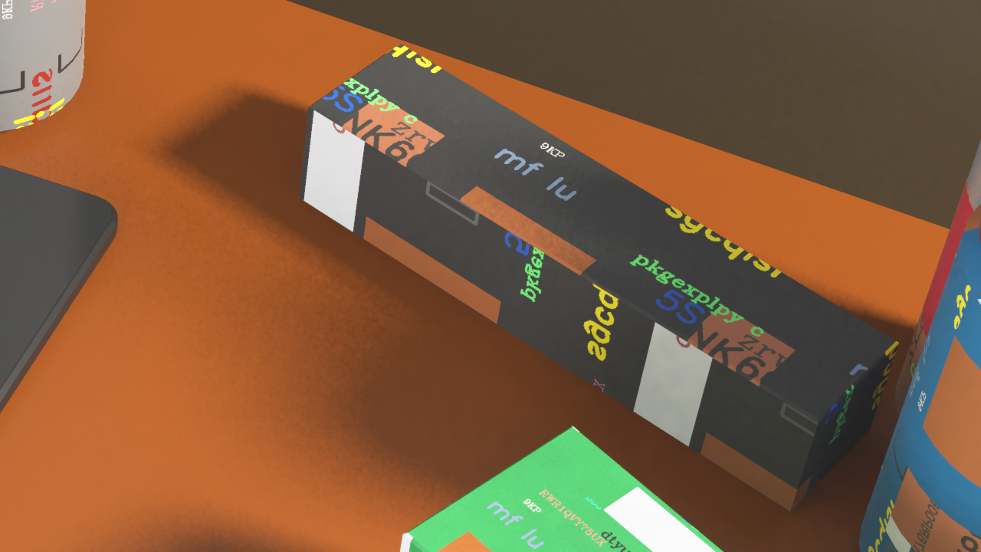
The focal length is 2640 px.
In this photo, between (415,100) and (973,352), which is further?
(415,100)

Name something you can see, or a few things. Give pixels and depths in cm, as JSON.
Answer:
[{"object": "box", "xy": [596, 274], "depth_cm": 80.4}]

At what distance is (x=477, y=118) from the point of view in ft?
2.786

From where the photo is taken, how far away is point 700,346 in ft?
2.582

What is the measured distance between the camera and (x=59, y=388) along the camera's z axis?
31.34 inches

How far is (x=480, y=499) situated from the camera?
67.9 centimetres

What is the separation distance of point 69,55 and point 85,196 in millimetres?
52

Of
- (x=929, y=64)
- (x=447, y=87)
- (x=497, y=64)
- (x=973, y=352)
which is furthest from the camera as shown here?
(x=497, y=64)

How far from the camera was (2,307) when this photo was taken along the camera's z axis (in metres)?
0.806

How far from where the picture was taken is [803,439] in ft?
2.554

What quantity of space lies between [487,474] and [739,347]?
0.084 m

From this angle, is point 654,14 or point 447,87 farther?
point 654,14

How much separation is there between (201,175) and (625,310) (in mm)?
161

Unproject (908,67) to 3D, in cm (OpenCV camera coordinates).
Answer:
(16.3, -8.1, 102.9)

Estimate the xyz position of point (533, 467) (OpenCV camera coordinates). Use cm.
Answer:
(1.1, 5.0, 68.9)

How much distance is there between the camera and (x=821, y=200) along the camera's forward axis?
0.905m

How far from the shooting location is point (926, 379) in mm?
726

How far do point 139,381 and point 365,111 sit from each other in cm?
11.5
